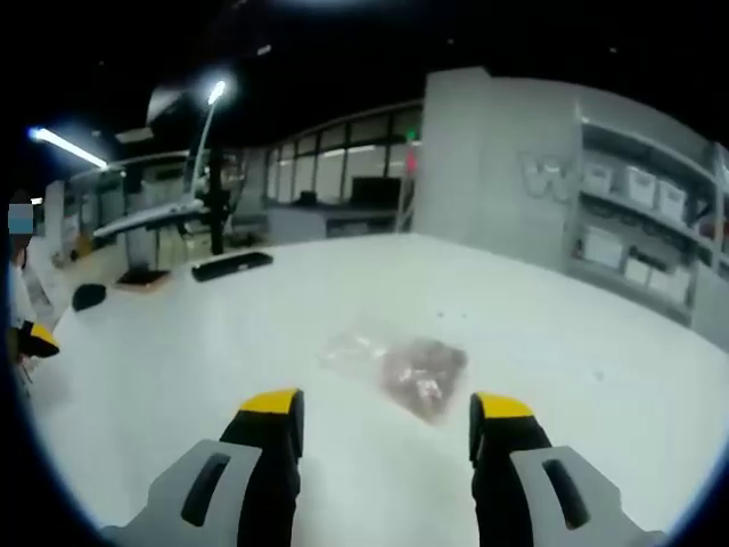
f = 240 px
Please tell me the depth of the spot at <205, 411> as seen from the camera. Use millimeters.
125 millimeters
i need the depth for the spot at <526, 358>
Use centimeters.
23.0 centimeters
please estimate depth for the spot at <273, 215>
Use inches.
94.9 inches
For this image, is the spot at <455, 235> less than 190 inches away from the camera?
yes
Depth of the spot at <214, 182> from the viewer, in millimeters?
478 millimeters
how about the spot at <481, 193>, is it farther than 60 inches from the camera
yes
